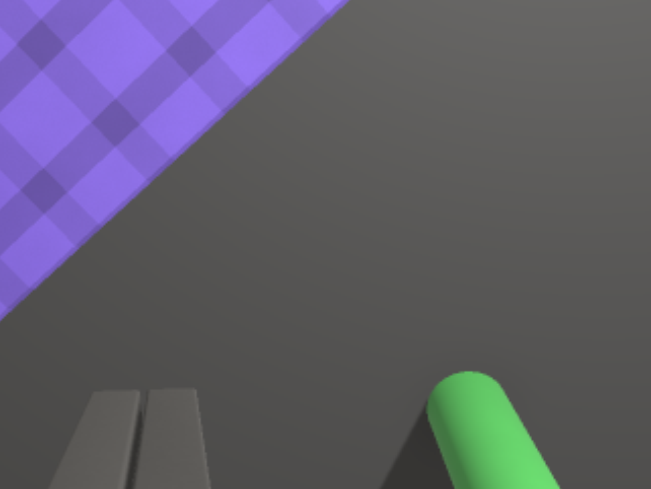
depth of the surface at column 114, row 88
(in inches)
Somewhere near 13.4 inches.
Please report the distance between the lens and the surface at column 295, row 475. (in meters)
It's 1.101 meters away.
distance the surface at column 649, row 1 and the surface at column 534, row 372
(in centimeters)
Straight line: 40.9 centimeters.
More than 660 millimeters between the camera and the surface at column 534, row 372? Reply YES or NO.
YES
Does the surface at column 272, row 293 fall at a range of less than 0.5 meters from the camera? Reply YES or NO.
NO
